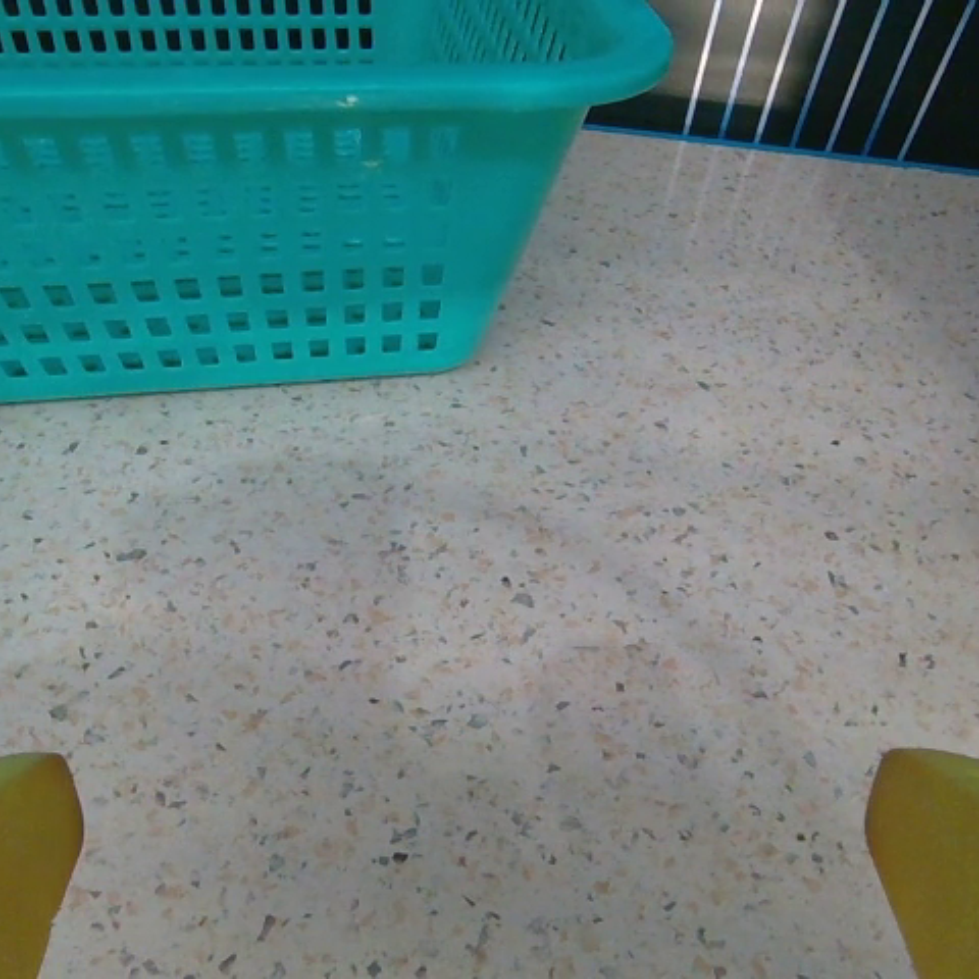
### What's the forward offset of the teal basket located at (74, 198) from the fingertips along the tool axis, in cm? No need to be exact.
Around 12cm

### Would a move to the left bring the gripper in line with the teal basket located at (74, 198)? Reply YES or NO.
YES

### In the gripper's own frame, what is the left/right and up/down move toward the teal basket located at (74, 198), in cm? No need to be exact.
9cm to the left and 5cm up

